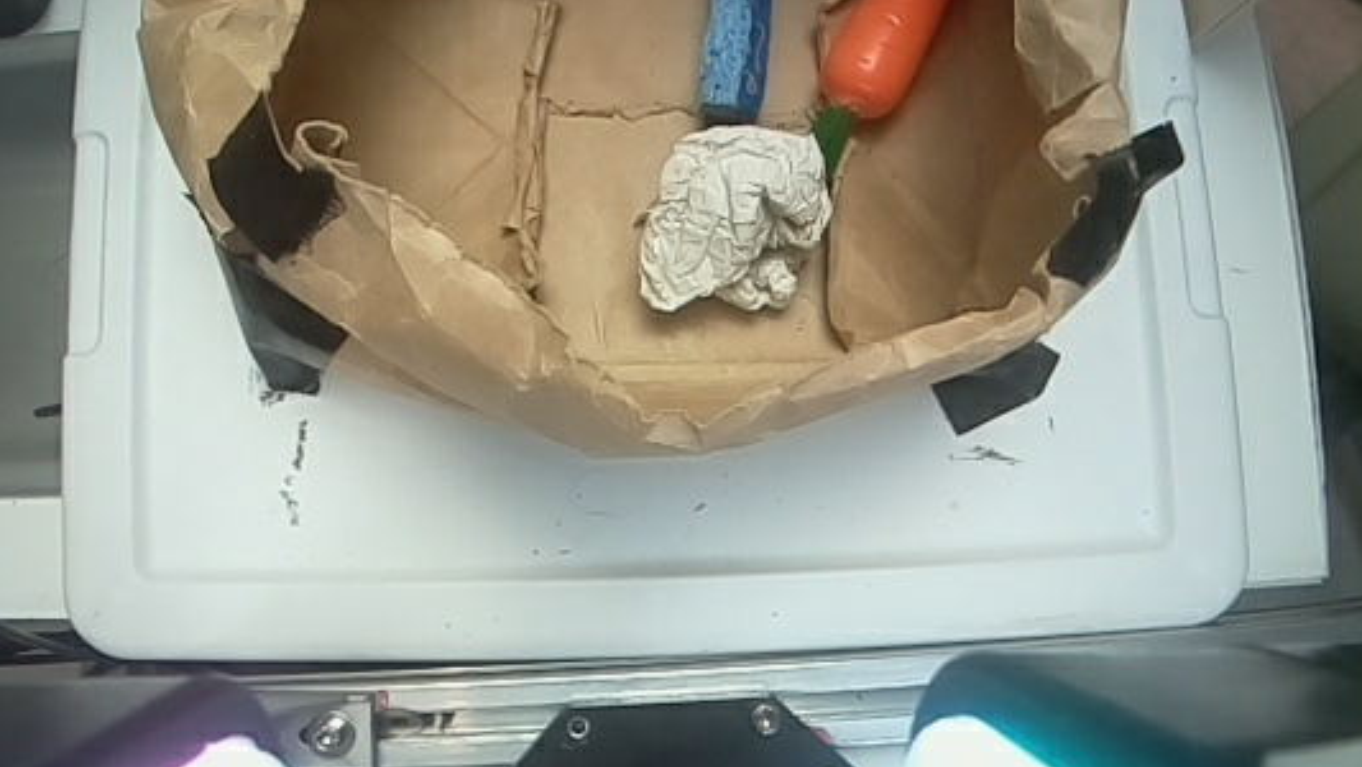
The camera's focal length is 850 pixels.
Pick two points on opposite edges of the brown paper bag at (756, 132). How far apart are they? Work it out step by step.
True span ≈ 21.7 cm
Edge pixels: (167, 132), (1125, 132)
Span in the image = 1125 - 167 = 958 px
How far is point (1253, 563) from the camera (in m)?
0.285
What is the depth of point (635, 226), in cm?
29.5
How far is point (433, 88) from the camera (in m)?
0.299
